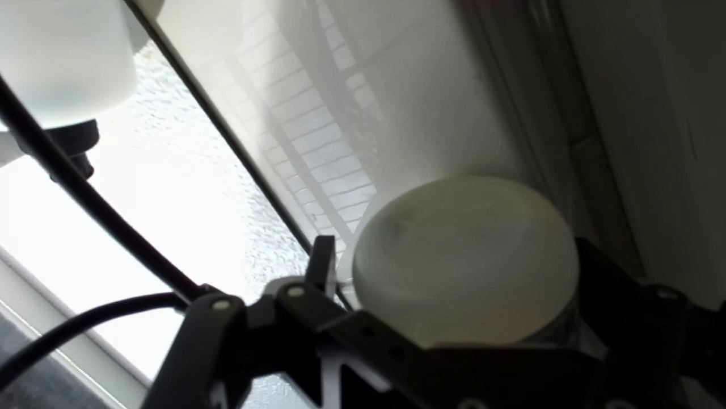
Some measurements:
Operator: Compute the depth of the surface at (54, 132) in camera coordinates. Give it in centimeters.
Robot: Around 14.6 cm.
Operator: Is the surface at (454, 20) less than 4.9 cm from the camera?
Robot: Nope.
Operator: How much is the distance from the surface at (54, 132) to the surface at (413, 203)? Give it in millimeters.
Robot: It's about 127 mm.
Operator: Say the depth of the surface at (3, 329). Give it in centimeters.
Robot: About 35.8 cm.
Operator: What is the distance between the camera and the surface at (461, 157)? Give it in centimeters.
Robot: 14.5 cm, roughly.
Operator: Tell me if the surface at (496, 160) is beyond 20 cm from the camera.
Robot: Nope.
